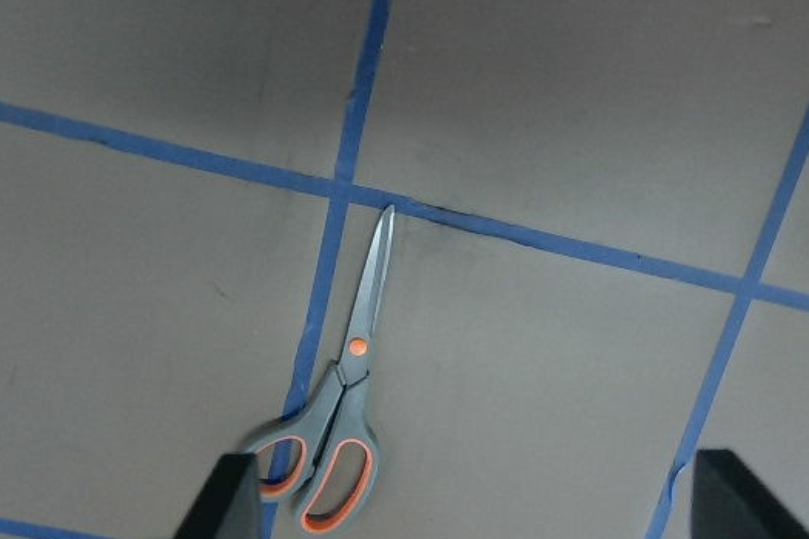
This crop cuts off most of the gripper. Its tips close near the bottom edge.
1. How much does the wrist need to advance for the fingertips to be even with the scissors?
Roughly 0.241 metres.
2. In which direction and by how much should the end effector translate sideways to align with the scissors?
Left: 0.061 metres.
